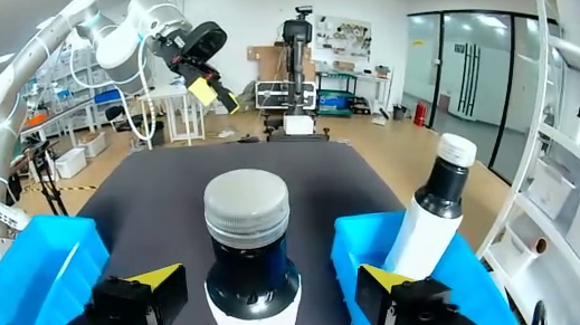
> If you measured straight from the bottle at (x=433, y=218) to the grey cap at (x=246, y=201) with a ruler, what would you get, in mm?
Approximately 187 millimeters.
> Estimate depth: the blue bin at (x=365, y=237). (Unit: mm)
Around 300 millimeters.
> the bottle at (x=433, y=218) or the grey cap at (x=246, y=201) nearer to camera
The nearer one is the grey cap.
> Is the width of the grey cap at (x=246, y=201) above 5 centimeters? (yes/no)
No.
